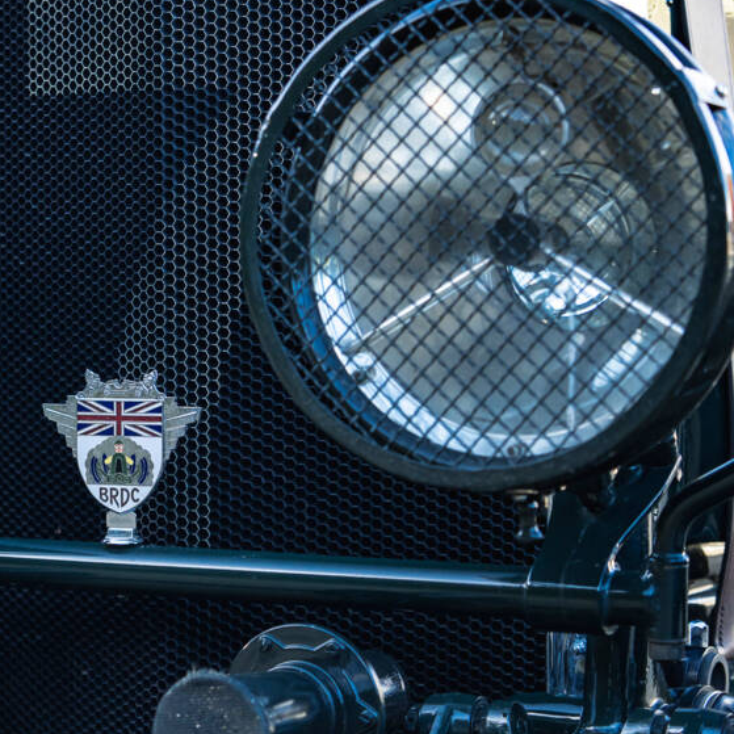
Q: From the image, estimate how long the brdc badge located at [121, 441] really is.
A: 0.4 ft
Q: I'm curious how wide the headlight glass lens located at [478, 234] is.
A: 0.9 ft
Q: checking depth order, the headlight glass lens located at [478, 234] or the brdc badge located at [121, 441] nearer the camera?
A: the headlight glass lens
